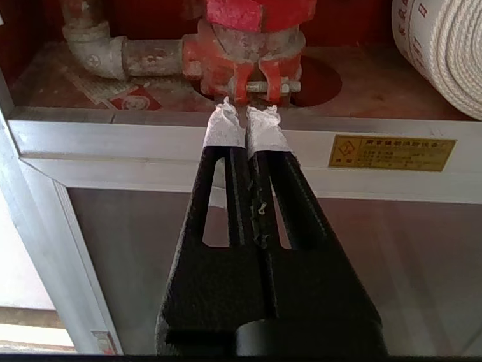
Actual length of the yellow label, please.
Taking its longest dimension, the yellow label measures about 0.092 metres.
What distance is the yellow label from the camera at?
The yellow label has a depth from the camera of 0.334 metres.
